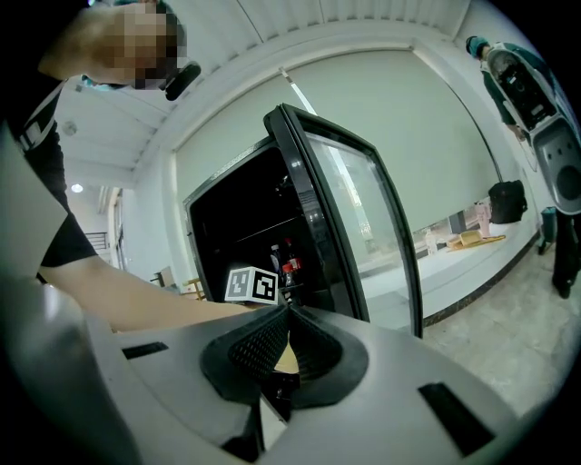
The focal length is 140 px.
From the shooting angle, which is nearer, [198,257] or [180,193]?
[198,257]

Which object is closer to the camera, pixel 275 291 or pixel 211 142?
pixel 275 291

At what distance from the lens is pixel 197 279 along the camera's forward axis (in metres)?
0.755

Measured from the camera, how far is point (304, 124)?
0.702ft

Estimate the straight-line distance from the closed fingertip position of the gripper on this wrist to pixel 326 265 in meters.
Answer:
0.097

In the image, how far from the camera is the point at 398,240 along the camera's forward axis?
371 millimetres

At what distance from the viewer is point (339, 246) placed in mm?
169

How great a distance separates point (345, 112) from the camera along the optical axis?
33.26 inches

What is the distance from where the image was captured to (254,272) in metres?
0.248

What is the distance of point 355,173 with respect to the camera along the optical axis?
1.028 ft

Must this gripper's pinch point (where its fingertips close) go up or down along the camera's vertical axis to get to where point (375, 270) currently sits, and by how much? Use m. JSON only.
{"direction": "down", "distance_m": 0.027}

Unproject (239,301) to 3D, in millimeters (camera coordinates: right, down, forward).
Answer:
(-94, 121, 227)

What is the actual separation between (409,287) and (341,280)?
39.8 cm

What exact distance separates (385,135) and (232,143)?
52.55 inches

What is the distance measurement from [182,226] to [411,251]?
1.925 meters

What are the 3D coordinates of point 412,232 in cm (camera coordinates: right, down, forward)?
(84.8, -1.8, 77.1)

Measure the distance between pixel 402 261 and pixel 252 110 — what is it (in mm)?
1688

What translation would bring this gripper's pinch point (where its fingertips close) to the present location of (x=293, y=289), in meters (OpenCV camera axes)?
(0.018, 0.171, 0.432)

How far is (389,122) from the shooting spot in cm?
75.2

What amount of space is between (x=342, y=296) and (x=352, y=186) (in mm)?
238

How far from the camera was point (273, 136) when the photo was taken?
0.817ft

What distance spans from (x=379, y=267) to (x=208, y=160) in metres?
1.685

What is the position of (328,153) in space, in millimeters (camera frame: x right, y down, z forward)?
(81, -175, 267)

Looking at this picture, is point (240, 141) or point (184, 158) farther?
point (184, 158)

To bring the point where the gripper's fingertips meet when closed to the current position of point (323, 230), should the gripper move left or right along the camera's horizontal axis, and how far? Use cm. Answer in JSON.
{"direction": "right", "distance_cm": 5.0}

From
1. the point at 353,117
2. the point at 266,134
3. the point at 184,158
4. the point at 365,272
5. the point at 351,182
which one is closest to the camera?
the point at 365,272

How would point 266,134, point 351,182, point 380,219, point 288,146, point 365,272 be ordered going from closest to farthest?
point 288,146 → point 365,272 → point 351,182 → point 380,219 → point 266,134
